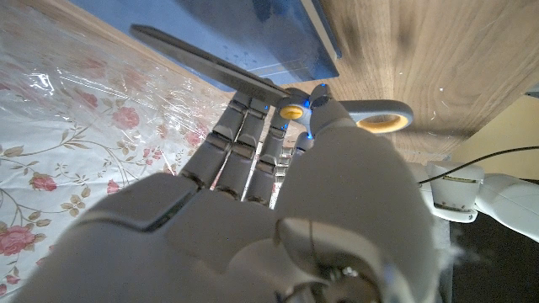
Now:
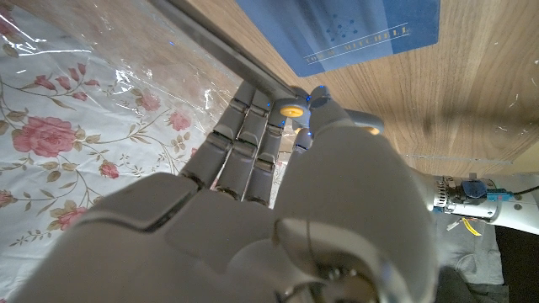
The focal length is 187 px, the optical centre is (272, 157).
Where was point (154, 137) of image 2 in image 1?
[95, 141]
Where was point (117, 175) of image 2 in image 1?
[55, 187]
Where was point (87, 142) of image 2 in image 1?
[6, 156]
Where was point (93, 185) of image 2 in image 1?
[24, 201]
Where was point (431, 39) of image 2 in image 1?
[331, 74]
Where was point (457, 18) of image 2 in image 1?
[357, 52]
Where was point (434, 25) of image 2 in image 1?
[327, 64]
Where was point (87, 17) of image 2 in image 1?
out of view
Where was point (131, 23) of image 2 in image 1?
[14, 27]
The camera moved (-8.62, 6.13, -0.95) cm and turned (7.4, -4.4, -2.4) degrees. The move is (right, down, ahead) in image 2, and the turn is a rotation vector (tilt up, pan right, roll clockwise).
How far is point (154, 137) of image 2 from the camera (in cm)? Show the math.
Match in image 1: (95, 141)
Lens distortion: small
Corrected for the turn = (95, 141) rotated by (-7.4, 4.4, 2.4) degrees = (121, 159)
Disparity in x = 121 − 154 = -33 px
Pixels from centre = 121 − 272 = -151 px
Depth = (focal length × move right − pixels from centre × move ahead) / disparity = (187 × (-8.62) − (-151) × (-0.95)) / (-33) = (-1611.94 − 143.45) / (-33) = -1755.39 / (-33) = 53.2 cm
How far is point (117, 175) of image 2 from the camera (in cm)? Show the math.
Match in image 1: (55, 187)
Lens distortion: small
Corrected for the turn = (55, 187) rotated by (-7.4, 4.4, 2.4) degrees = (80, 200)
Disparity in x = 80 − 117 = -37 px
Pixels from centre = 80 − 272 = -192 px
Depth = (focal length × move right − pixels from centre × move ahead) / disparity = (187 × (-8.62) − (-192) × (-0.95)) / (-37) = (-1611.94 − 182.4) / (-37) = -1794.34 / (-37) = 48.5 cm
